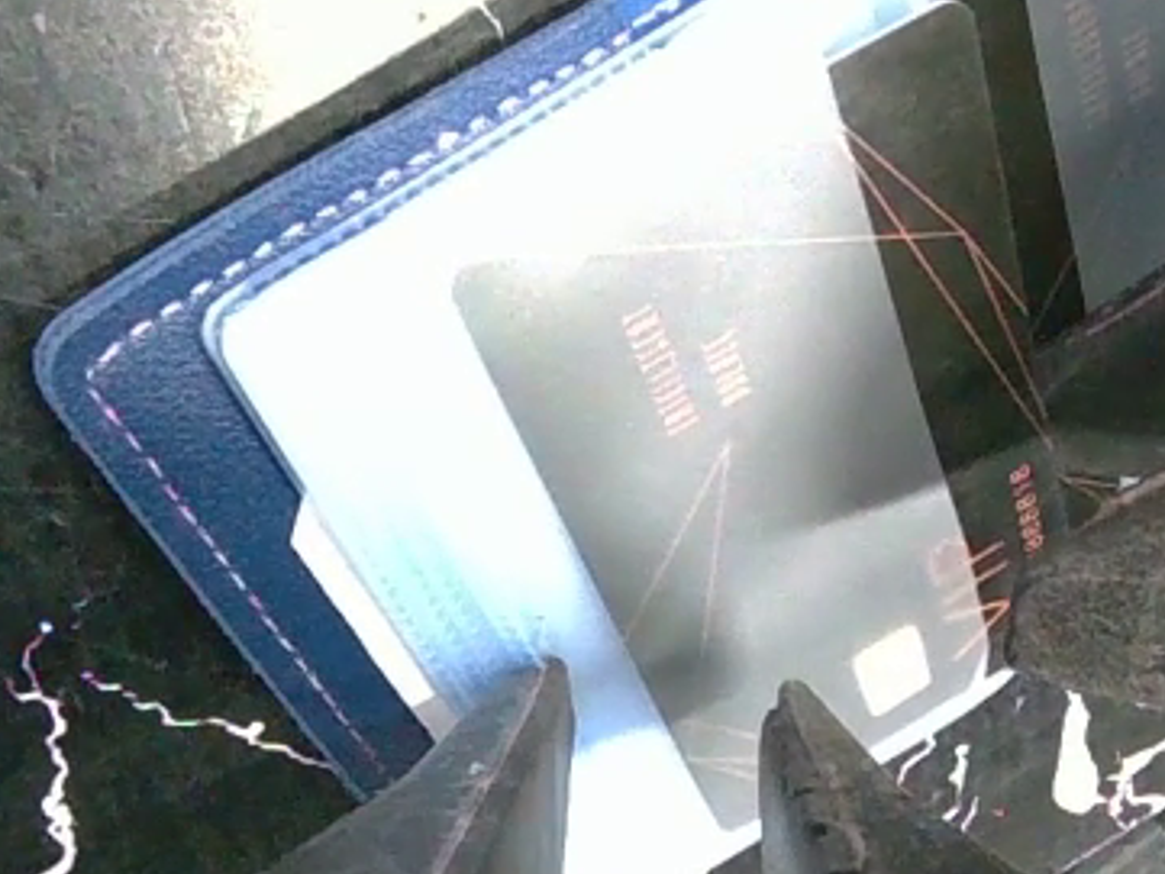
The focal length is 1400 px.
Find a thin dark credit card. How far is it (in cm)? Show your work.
Pixel: (695, 366)
Edges: (581, 551), (915, 382)
Apparent size = √((915 - 581)² + (551 - 382)²) = 374 px
Actual size ≈ 4.0 cm
Depth = focal length × actual size / apparent size = 1400 × 4.0 / 374 = 15.0 cm
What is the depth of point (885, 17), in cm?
13.2
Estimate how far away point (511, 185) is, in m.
0.12
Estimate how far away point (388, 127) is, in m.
0.12
